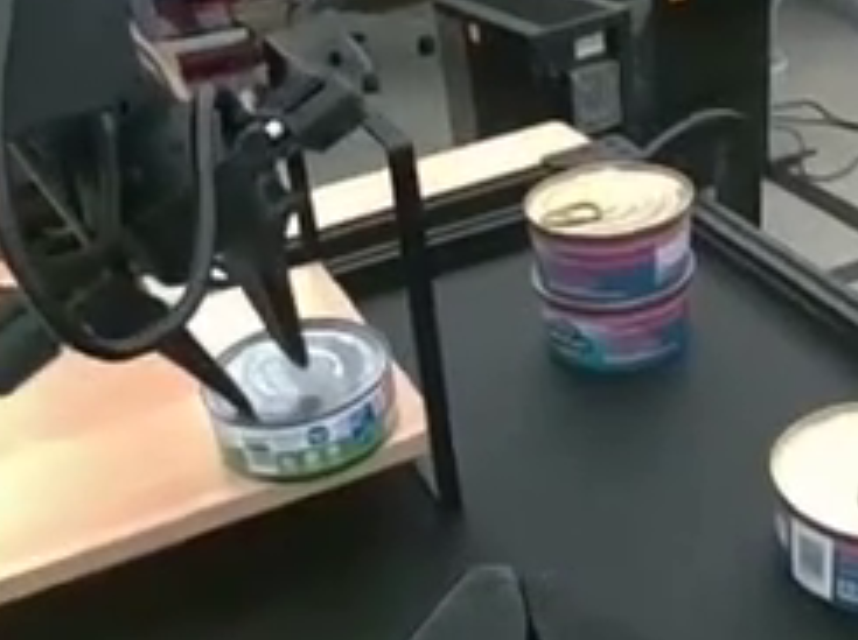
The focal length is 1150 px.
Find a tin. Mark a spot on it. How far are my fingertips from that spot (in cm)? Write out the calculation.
Where the fingertips would meet: pixel (527, 610), depth ~ 10.9 cm
Tin: pixel (316, 410), depth ~ 48.2 cm
Forward = object depth - fingertip depth = 48.2 - 10.9 = 37.3 cm
Right of the fingertips ~ -5.3 cm
Down from the fingertips ~ -2.1 cm
Total distance = sqrt(forward**2 + right**2 + down**2) = sqrt(37.3**2 + (-5.3)**2 + (-2.1)**2) = 37.7 cm
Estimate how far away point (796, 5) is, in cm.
367.2
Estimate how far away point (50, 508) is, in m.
0.502
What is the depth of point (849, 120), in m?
2.910
